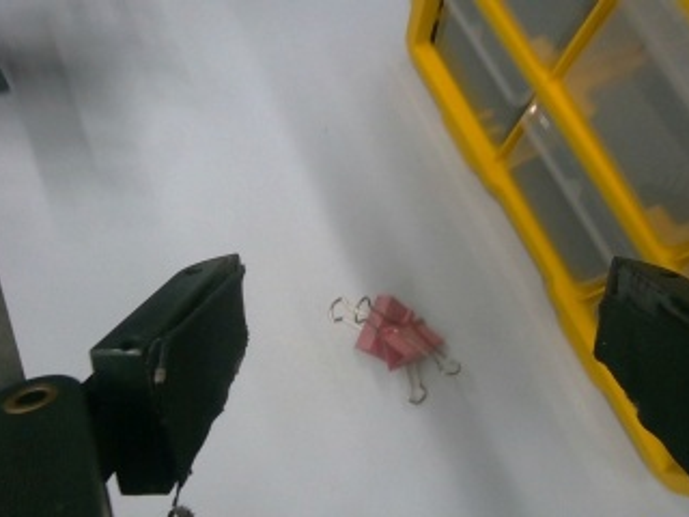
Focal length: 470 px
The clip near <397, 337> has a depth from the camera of 316 mm.
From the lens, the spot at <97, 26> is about 412 mm away.
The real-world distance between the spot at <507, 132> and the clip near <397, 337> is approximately 165 mm.
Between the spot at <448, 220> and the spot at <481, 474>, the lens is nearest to the spot at <481, 474>.
